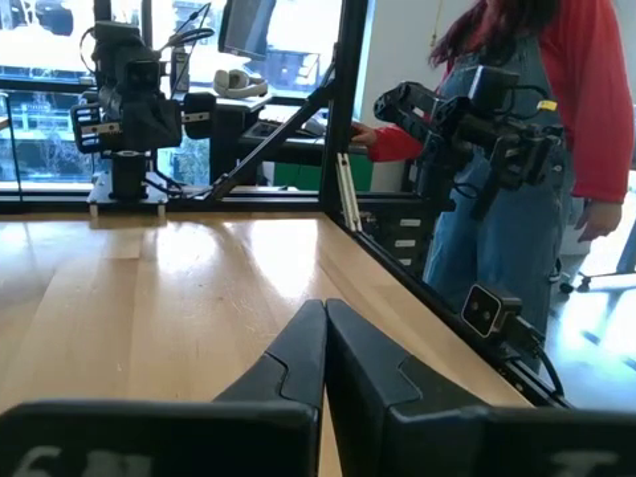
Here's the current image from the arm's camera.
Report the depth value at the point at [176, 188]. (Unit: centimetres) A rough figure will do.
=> About 77cm.
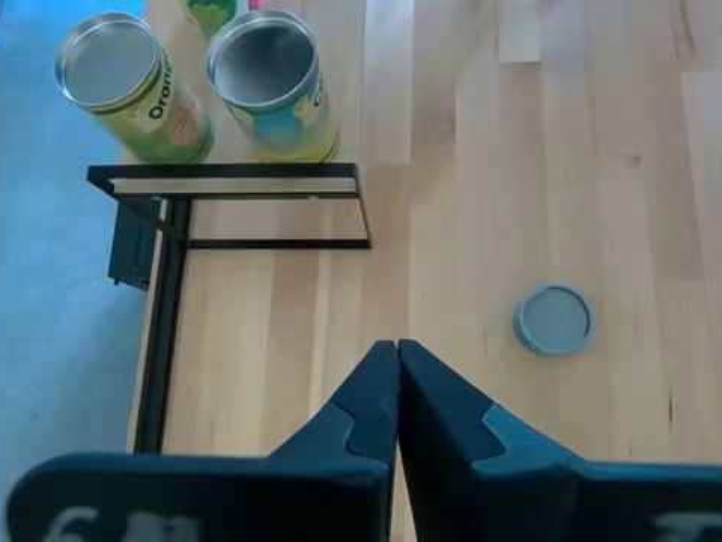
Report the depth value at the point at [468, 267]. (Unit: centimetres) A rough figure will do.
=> About 50cm.
